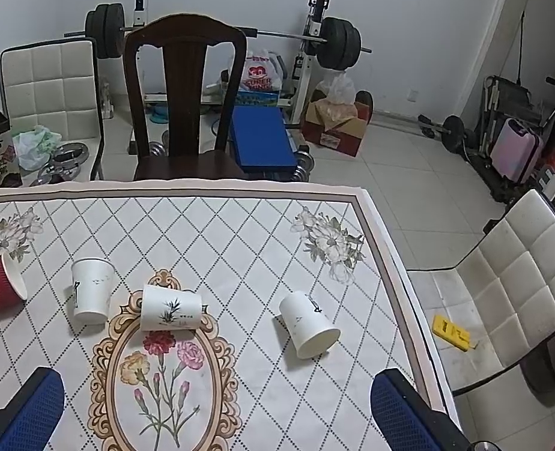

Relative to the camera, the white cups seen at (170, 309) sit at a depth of 50.9 centimetres.
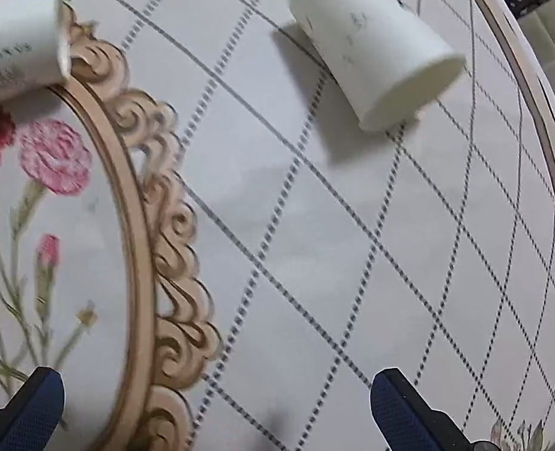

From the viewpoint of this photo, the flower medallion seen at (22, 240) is 15.7 centimetres away.
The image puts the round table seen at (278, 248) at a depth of 19.1 centimetres.
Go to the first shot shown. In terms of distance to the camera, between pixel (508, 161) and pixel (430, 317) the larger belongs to pixel (508, 161).
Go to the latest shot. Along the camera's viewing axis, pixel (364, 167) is 21.2 centimetres out.
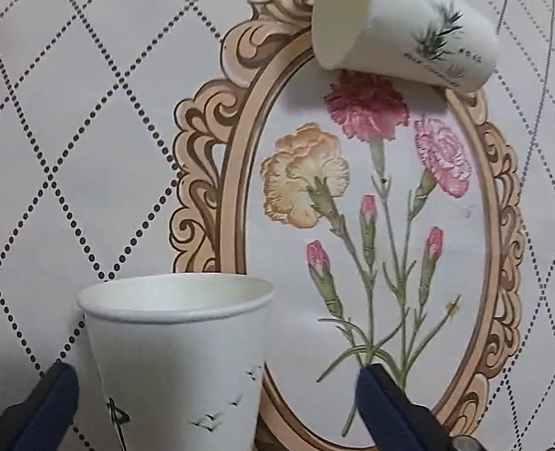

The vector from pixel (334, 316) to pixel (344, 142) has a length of 9.1 centimetres.
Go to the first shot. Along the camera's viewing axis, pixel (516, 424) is 124.0 centimetres out.
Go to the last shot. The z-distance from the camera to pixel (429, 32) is 14.8 centimetres.
